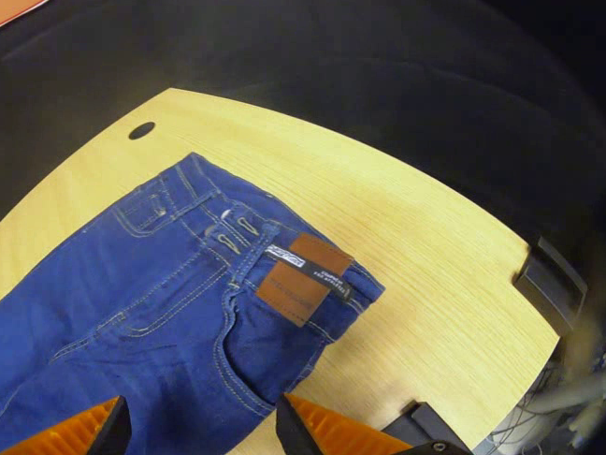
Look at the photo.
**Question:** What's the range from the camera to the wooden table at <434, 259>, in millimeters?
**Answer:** Estimated at 239 mm.

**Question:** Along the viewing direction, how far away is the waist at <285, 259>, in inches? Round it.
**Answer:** 8 in from the camera.

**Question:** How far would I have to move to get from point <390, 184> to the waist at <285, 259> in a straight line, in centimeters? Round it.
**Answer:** My estimate is 16 cm.

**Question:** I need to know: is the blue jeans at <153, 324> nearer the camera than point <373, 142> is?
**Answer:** Yes.

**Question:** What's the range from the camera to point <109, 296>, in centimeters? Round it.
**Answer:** 22 cm, roughly.

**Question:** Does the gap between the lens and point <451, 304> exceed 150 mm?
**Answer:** Yes.

